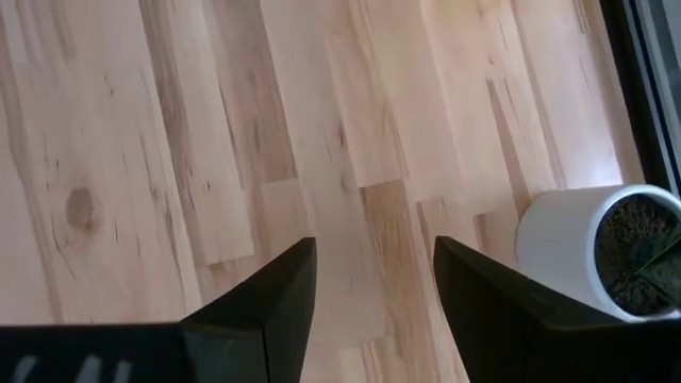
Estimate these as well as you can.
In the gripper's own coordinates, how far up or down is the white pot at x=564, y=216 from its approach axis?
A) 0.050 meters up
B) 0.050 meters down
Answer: B)
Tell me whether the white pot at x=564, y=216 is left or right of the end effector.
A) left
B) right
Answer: B)
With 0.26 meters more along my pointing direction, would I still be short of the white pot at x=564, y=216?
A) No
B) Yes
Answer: A)
